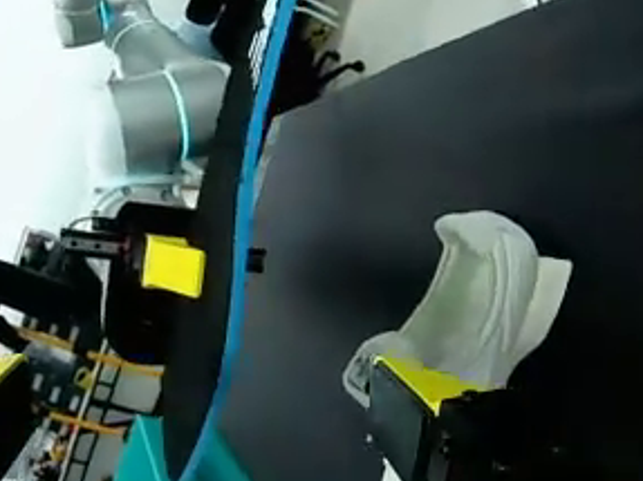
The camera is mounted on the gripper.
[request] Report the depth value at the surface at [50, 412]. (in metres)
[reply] 2.382
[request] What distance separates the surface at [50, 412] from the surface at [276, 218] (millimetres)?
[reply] 2352
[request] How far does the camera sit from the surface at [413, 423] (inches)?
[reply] 3.6
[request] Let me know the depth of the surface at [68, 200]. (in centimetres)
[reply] 280.2
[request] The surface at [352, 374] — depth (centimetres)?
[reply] 33.5
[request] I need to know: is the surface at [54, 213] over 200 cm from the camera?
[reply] Yes
